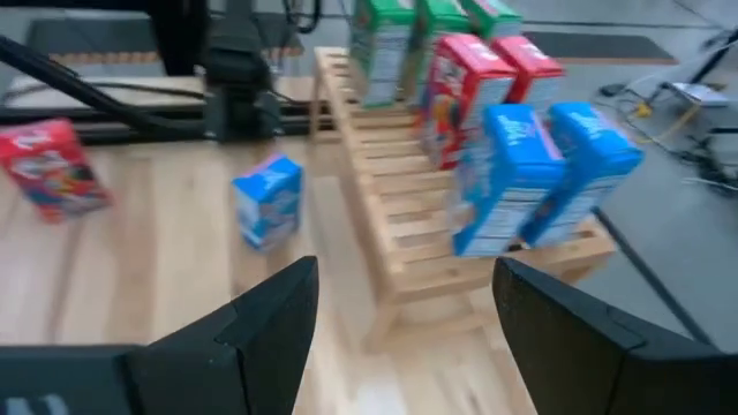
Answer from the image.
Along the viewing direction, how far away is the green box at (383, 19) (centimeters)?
38.9 centimeters
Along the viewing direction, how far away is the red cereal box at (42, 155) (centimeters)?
42.1 centimeters
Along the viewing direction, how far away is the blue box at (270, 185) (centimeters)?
43.4 centimeters
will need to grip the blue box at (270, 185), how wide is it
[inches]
3.1 inches
